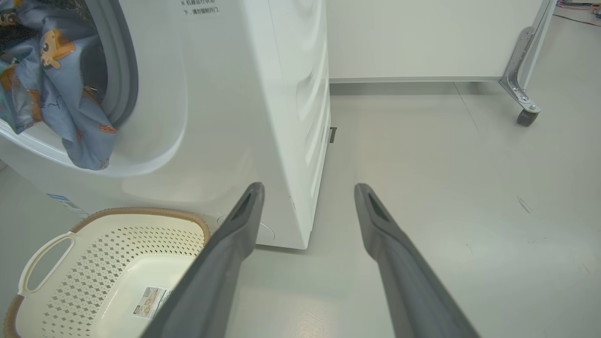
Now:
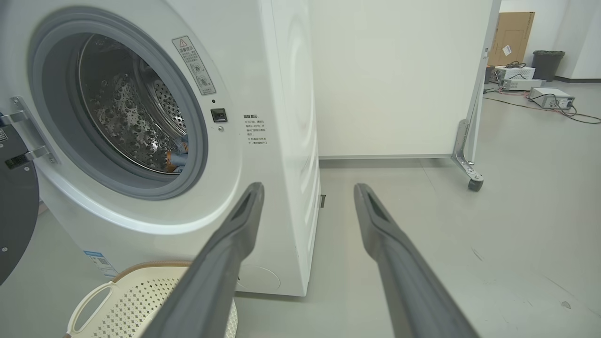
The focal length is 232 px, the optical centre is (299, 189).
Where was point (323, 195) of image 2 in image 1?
[333, 128]
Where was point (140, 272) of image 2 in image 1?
[106, 220]
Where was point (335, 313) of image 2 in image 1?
[341, 270]
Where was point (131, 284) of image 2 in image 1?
[99, 233]
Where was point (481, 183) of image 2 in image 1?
[535, 115]
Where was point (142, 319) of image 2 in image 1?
[121, 269]
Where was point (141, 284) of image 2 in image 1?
[111, 233]
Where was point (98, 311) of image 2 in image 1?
[58, 266]
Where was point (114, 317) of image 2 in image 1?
[83, 270]
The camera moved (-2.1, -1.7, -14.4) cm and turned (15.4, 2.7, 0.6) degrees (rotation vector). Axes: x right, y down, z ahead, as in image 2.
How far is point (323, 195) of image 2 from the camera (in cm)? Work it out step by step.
Same point in image 1: (333, 128)
Lens distortion: small
Corrected for the turn = (333, 128) rotated by (-15.4, -2.7, -0.6) degrees = (321, 192)
Parallax in y = 192 - 195 = -3 px, too small to triangulate
Depth by eye ≈ 99.6 cm
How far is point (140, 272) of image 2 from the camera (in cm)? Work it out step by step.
Same point in image 1: (106, 220)
Lens distortion: small
Corrected for the turn = (106, 220) rotated by (-15.4, -2.7, -0.6) degrees = (71, 293)
Parallax in x = 71 - 140 = -69 px
Pixels from centre = 71 - 299 = -228 px
Depth = (focal length * move right - pixels from centre * move ahead) / parallax = (232 * (-2.1) - (-228) * (-14.4)) / (-69) = (-487.2 - 3283.2) / (-69) = -3770.4 / (-69) = 54.6 cm
